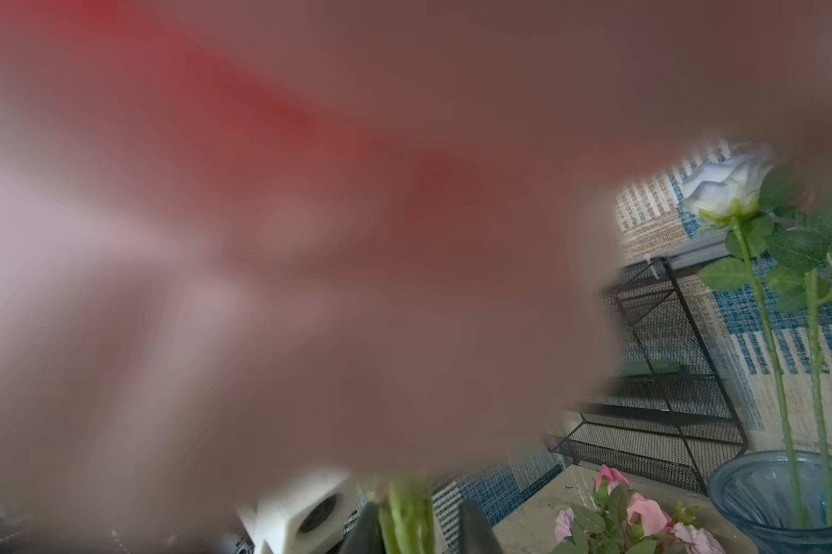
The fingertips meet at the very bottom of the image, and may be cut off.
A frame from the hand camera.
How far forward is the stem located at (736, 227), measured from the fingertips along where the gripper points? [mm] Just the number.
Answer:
302
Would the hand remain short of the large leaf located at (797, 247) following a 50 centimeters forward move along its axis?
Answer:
no
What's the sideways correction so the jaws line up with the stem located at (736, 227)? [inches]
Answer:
right 12
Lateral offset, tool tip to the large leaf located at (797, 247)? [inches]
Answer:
right 13
